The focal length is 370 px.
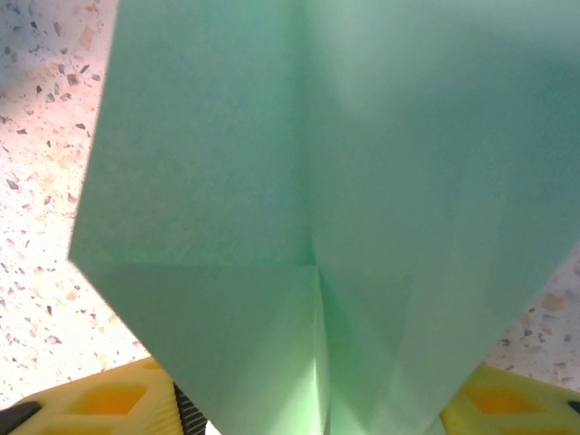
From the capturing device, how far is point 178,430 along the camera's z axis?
0.071 m

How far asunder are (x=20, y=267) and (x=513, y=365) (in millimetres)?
148

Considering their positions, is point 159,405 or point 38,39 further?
point 38,39

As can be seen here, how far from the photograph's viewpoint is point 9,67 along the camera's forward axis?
10.2cm

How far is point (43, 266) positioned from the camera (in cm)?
11.9

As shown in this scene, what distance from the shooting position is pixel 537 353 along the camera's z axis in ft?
0.276

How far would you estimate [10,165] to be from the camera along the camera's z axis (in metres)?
0.111

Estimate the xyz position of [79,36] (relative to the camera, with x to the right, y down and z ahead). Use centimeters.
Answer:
(-5.2, -4.5, 9.4)

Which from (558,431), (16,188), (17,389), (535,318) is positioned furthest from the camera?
(17,389)

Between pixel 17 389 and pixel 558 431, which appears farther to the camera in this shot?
pixel 17 389

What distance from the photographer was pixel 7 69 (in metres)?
0.102

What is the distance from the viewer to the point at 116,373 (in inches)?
2.87

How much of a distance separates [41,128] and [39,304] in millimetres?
59

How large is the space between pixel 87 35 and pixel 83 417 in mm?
86

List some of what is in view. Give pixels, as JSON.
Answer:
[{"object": "paper plane", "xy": [304, 185]}]

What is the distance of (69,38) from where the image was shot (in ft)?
0.310

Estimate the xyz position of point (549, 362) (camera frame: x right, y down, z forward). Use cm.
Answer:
(6.0, 3.4, 8.4)

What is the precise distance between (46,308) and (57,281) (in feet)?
0.045
